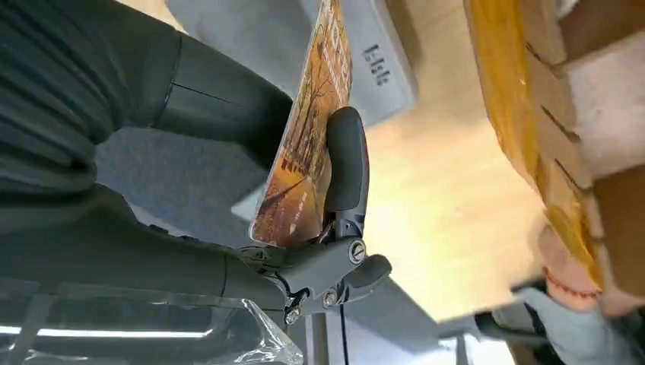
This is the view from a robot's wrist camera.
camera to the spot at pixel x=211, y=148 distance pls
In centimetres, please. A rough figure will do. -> The depth is 117 cm.
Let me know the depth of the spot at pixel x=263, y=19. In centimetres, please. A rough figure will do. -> That's 15 cm.
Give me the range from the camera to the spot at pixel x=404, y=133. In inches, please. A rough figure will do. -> Estimated at 9 in.
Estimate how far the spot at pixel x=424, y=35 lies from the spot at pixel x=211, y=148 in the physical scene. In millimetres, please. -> Roughly 1086 mm in a straight line.
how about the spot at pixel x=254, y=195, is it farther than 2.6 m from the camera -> No.
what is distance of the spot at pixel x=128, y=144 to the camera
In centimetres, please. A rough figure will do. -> It's about 113 cm away.
